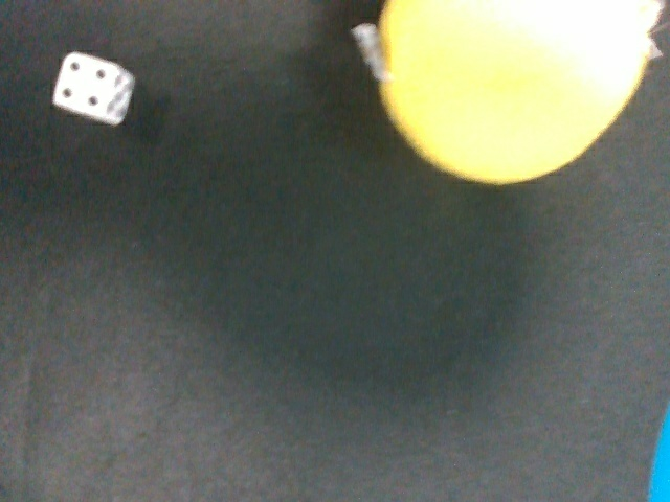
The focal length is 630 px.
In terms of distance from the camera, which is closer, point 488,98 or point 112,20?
point 488,98

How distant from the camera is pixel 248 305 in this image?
20.6 cm

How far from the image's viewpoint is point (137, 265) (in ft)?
0.680

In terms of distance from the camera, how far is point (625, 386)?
20.4cm

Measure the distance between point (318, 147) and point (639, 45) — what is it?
0.312 feet

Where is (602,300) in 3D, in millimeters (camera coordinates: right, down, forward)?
(85, 15, 204)

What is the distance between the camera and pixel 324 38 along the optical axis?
0.206 m

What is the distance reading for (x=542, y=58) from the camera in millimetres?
147

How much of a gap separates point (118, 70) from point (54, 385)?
10.2 centimetres

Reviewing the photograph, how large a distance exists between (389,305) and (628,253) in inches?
3.04

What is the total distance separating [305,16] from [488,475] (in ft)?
0.520

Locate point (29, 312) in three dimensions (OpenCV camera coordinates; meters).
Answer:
(-0.099, 0.020, 0.208)

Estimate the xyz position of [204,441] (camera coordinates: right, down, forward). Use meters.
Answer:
(-0.042, 0.061, 0.206)

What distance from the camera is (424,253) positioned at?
205 mm

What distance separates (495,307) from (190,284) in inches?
3.90

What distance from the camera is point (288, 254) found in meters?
0.206

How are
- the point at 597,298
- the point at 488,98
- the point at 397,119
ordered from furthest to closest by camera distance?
the point at 597,298
the point at 397,119
the point at 488,98

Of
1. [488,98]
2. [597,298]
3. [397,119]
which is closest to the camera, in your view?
[488,98]

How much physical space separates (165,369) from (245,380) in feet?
0.085

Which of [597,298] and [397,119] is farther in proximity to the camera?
[597,298]

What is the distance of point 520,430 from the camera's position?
20.4 centimetres

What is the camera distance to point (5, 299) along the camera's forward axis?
0.209m
